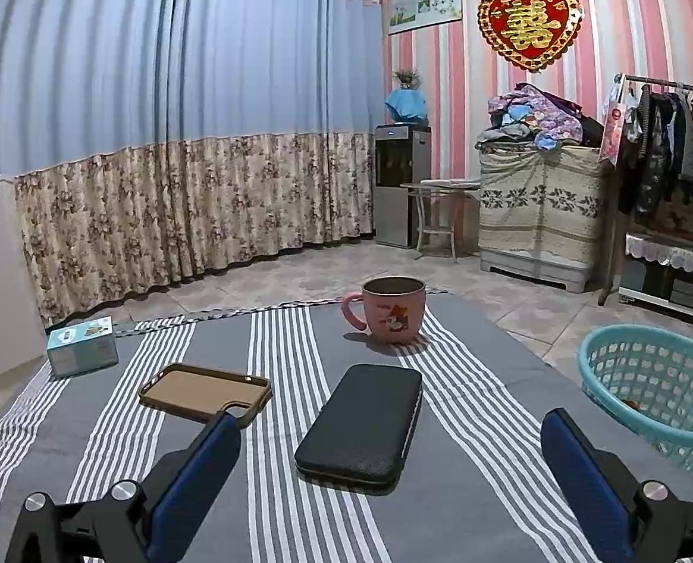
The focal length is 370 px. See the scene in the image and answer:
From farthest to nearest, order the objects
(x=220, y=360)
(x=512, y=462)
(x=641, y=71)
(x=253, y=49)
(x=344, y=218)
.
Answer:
1. (x=344, y=218)
2. (x=253, y=49)
3. (x=641, y=71)
4. (x=220, y=360)
5. (x=512, y=462)

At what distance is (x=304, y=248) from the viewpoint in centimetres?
306.2

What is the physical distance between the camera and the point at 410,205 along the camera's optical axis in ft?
9.390

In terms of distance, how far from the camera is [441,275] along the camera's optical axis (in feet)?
7.349

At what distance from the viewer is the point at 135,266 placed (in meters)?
2.094

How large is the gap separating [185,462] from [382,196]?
3.077 metres

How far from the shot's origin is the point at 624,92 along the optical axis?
1390 mm

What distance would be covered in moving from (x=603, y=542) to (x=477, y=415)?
27.1 centimetres

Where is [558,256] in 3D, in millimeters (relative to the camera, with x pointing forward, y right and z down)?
(1886, 1223, -168)

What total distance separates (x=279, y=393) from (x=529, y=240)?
2036 mm

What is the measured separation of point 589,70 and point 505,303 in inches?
68.66

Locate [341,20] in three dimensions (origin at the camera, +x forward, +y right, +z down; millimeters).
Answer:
(2589, -116, -2254)

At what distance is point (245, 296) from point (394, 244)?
145.5 centimetres

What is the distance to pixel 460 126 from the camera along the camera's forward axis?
2654 mm

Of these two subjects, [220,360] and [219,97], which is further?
[219,97]

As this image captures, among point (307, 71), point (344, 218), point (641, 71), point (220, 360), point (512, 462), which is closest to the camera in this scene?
point (512, 462)

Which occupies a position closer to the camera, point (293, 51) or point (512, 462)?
point (512, 462)

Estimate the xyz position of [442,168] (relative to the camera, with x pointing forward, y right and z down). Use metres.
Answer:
(2.875, 0.776, -0.950)

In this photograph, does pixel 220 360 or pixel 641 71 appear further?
pixel 641 71

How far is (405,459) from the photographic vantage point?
0.848ft

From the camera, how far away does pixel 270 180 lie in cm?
264.1

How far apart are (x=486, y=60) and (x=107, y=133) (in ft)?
8.752

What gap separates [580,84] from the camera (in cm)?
184.6
